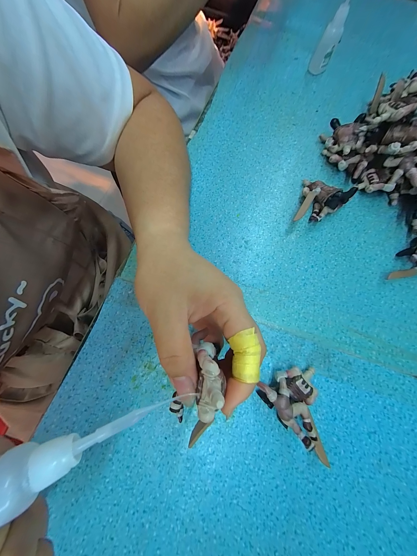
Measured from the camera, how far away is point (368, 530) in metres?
0.169

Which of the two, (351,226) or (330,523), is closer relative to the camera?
(330,523)

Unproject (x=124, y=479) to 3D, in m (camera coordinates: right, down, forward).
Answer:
(-0.077, 0.183, 0.176)

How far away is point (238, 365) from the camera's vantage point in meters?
0.115

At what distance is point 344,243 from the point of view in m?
0.240

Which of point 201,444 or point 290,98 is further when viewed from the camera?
point 290,98

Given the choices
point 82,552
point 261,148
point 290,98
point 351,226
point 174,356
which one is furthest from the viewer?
point 290,98

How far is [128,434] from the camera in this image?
7.28 inches

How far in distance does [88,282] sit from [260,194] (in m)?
0.300

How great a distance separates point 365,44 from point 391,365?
53.5 centimetres

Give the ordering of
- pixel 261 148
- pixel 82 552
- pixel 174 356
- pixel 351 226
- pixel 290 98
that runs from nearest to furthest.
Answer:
1. pixel 174 356
2. pixel 82 552
3. pixel 351 226
4. pixel 261 148
5. pixel 290 98

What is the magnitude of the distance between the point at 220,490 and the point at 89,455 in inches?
4.94

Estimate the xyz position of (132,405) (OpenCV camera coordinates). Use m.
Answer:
(-0.076, 0.126, 0.192)

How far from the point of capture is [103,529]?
0.166m

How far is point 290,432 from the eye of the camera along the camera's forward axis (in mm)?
187

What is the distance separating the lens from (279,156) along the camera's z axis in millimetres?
274

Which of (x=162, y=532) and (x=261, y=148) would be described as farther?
(x=261, y=148)

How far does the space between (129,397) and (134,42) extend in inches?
17.06

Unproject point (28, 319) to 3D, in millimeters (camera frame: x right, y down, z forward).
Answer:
(-190, 44, 203)

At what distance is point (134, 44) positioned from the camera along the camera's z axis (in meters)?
0.255

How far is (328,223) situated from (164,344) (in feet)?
0.824

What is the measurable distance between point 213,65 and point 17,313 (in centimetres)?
59.1

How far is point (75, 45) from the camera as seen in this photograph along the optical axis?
15.0cm
